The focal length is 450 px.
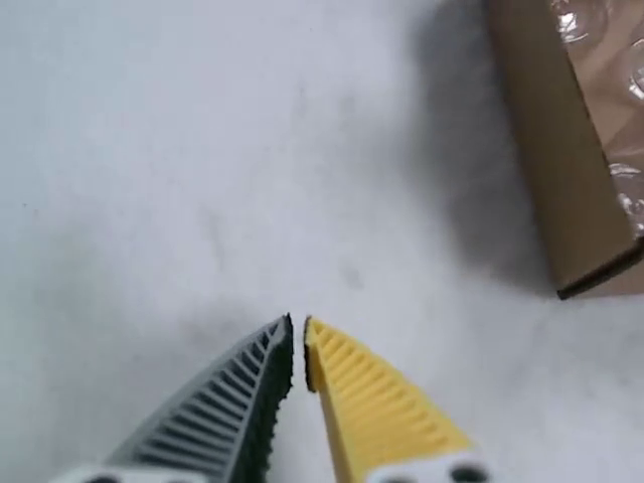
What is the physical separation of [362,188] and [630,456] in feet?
0.447

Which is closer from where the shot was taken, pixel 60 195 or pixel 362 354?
pixel 362 354

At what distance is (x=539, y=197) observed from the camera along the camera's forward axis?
0.179m

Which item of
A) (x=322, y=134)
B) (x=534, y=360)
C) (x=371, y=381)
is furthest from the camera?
(x=322, y=134)

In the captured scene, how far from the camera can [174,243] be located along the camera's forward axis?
195 millimetres

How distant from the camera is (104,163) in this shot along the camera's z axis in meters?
0.212

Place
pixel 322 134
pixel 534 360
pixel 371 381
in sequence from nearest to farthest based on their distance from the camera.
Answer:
pixel 371 381 → pixel 534 360 → pixel 322 134

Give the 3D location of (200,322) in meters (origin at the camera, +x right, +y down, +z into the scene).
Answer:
(-0.049, 0.032, 0.184)

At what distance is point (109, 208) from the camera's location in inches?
8.04

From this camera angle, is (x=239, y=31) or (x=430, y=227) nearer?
(x=430, y=227)

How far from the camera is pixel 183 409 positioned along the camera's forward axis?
94 mm

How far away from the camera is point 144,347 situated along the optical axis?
18.3 cm

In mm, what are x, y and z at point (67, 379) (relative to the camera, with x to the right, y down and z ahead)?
(-101, 54, 182)

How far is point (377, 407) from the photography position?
9.8 centimetres

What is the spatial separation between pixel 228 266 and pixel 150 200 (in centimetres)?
4.9

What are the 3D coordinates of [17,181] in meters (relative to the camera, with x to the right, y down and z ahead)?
(-0.144, -0.029, 0.215)

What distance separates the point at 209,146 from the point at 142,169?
0.107ft

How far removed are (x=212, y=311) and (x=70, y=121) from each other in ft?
0.404

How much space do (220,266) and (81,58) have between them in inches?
5.55

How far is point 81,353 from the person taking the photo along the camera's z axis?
0.606 ft

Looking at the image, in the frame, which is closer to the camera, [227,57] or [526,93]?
[526,93]

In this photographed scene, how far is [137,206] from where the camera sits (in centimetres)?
20.3

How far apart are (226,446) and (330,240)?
115mm
